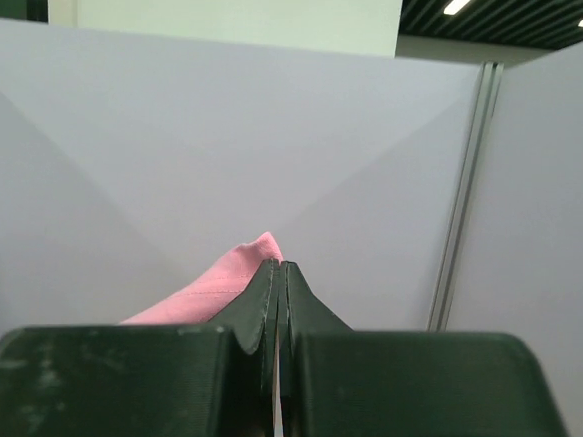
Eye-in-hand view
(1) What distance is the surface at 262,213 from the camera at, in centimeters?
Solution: 87
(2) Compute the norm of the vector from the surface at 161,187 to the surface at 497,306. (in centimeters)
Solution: 72
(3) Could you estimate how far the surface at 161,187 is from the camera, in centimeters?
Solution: 88
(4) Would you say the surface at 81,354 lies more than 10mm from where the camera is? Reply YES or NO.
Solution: YES.
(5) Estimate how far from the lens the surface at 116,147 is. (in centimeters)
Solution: 86
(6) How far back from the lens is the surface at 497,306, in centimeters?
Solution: 69
